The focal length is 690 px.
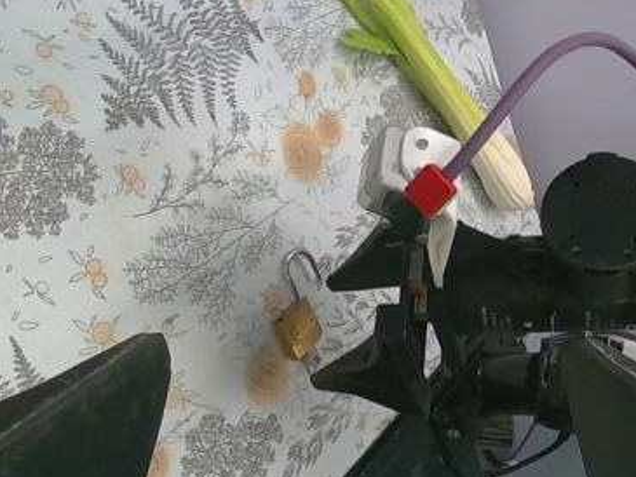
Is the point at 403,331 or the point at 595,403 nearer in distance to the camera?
the point at 595,403

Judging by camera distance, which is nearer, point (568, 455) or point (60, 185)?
point (60, 185)

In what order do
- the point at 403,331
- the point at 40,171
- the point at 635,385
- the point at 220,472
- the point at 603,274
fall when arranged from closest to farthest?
the point at 635,385
the point at 603,274
the point at 403,331
the point at 40,171
the point at 220,472

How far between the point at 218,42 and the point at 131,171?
12.1cm

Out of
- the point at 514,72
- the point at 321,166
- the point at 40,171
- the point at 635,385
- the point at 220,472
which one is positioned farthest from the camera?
the point at 514,72

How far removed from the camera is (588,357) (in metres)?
0.13

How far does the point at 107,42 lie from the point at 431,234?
0.22 meters

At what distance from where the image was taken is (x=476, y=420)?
65.5cm

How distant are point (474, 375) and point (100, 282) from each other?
40.2 centimetres

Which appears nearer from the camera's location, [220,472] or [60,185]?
[60,185]

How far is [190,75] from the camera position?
0.46 meters

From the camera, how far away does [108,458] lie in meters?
0.12

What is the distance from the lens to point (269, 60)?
1.683 feet

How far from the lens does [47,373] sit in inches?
14.24

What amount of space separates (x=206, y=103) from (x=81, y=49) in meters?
0.09

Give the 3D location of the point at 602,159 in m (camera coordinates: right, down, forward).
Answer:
(0.132, -0.037, 0.310)

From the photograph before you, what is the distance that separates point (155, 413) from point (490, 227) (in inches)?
25.01

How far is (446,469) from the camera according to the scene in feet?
2.04

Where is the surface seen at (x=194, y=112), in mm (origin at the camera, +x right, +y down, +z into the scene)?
(-79, -82, 455)

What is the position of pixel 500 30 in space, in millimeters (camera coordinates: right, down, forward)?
(218, -248, 809)

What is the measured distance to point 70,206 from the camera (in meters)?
0.38

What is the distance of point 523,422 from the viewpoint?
74.1cm

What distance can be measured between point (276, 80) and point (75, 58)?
159 mm
